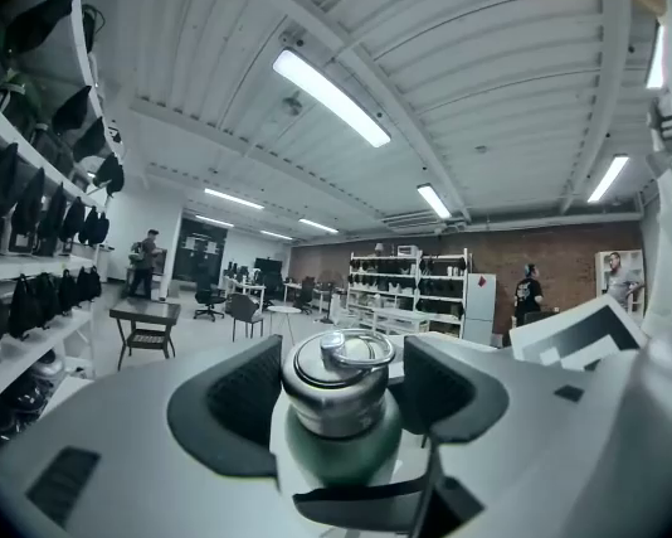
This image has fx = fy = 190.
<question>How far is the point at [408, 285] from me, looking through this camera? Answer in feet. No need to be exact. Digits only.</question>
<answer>14</answer>
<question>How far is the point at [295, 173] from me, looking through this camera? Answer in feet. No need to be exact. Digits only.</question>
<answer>9</answer>
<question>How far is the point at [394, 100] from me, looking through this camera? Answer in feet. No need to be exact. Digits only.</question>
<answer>4</answer>
